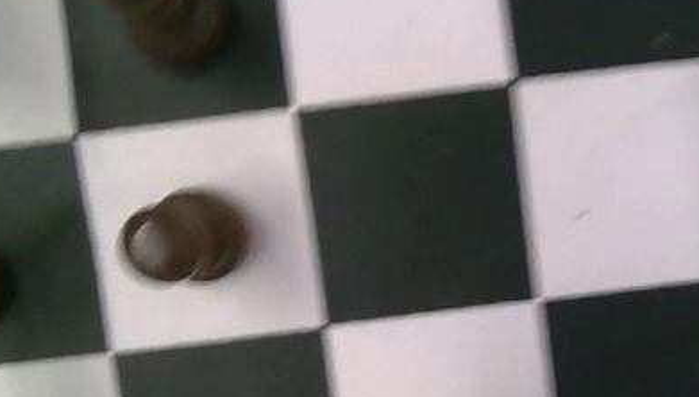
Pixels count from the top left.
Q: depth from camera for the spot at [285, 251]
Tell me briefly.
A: The spot at [285, 251] has a depth from the camera of 13.2 cm.
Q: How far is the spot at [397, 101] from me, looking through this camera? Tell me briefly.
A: Along the camera's viewing axis, the spot at [397, 101] is 13.2 cm out.
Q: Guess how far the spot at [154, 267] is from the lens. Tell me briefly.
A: The spot at [154, 267] lies at roughly 10.8 cm from the camera.
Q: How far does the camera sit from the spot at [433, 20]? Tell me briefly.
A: Looking through the camera, the spot at [433, 20] is about 13.2 cm away.
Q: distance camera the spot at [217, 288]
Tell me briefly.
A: From the lens, the spot at [217, 288] is about 13.3 cm away.
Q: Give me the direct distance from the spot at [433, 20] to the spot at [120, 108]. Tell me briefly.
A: The distance from the spot at [433, 20] to the spot at [120, 108] is 5.5 cm.
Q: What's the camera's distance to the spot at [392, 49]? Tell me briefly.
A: The depth of the spot at [392, 49] is 13.2 cm.
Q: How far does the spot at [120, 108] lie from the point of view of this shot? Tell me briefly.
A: From the viewpoint of this photo, the spot at [120, 108] is 13.5 cm away.
